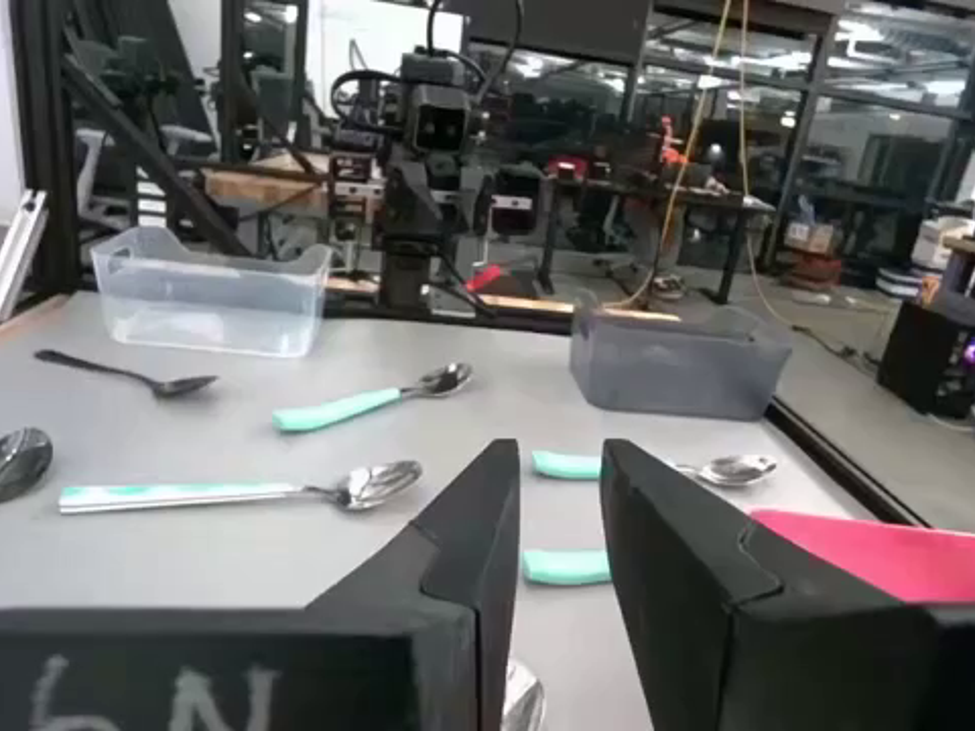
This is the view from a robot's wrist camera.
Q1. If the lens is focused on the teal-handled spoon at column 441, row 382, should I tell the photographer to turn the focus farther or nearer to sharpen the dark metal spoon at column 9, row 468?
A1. nearer

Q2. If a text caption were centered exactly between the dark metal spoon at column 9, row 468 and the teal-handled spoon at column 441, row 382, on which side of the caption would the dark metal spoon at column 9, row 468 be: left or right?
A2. left

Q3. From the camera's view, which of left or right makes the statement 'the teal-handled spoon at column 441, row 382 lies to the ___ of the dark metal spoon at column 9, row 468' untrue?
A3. left

